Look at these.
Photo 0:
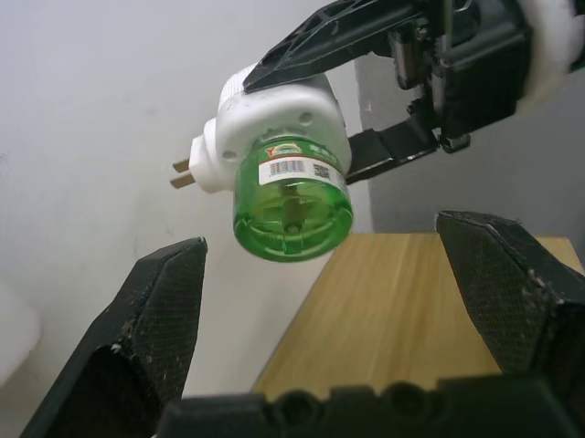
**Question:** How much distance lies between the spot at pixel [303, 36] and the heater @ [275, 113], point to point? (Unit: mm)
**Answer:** 29 mm

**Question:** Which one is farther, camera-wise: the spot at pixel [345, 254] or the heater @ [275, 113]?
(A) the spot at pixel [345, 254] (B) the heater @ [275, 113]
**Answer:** A

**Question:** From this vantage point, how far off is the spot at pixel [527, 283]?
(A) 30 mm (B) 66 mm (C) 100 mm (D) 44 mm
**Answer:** B

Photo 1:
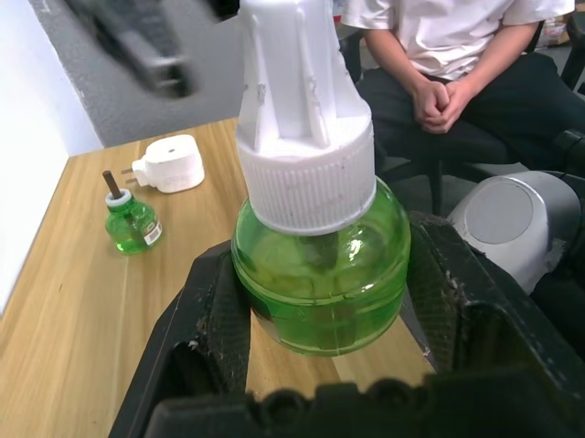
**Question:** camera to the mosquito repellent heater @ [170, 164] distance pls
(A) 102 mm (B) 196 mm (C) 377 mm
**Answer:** C

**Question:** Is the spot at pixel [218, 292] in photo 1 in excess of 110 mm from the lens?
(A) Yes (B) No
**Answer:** B

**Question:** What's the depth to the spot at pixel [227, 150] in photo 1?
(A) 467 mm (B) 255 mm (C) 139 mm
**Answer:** A

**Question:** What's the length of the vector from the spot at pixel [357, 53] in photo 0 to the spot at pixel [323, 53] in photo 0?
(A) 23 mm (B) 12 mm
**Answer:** B

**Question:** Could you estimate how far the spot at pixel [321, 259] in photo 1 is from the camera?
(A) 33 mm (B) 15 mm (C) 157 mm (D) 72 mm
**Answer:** D

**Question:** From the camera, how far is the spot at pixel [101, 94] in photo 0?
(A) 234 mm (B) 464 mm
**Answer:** A

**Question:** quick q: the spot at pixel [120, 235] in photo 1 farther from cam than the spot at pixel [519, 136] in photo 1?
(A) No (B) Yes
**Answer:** A

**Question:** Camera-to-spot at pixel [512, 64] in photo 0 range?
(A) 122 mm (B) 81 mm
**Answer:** A

